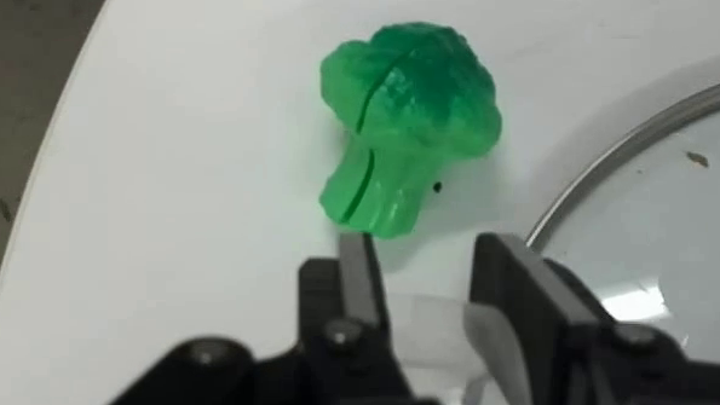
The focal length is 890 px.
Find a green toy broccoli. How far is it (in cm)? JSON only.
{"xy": [413, 103], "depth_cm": 23.3}
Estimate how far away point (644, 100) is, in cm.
28.3
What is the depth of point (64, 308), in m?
0.30
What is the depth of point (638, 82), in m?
0.28
